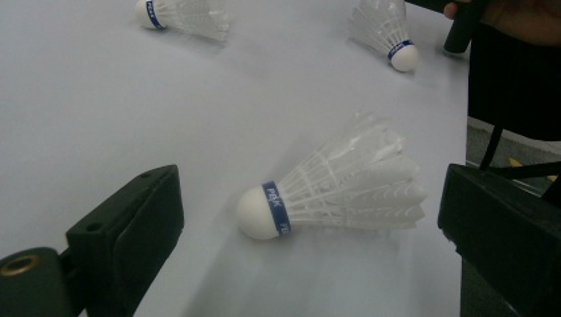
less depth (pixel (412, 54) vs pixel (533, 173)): Pixel (412, 54)
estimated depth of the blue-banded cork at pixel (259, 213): 5.1 in
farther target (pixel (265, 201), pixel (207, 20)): Pixel (207, 20)
